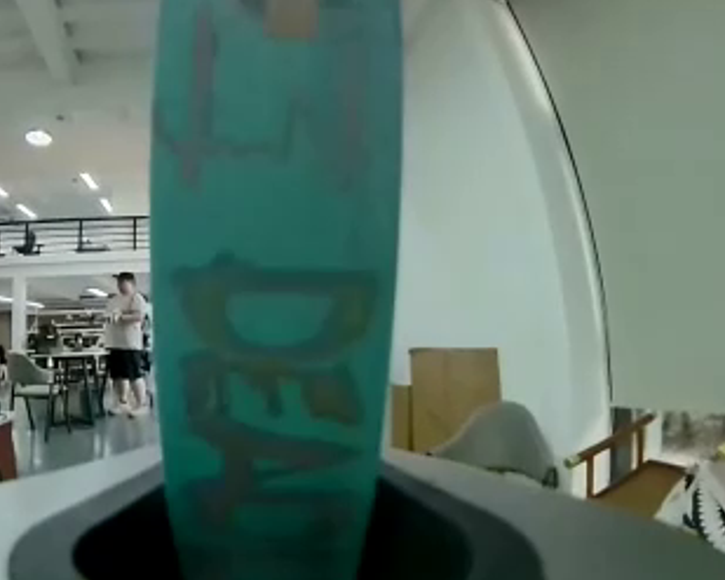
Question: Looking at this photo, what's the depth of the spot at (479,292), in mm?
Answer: 1576 millimeters

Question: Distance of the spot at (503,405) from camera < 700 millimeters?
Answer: No

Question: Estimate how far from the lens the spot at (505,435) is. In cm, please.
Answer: 138.1 centimeters

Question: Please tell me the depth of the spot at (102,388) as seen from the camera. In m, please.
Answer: 3.145 meters

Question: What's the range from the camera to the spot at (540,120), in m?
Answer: 1.307 meters

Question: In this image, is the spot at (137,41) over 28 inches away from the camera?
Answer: Yes

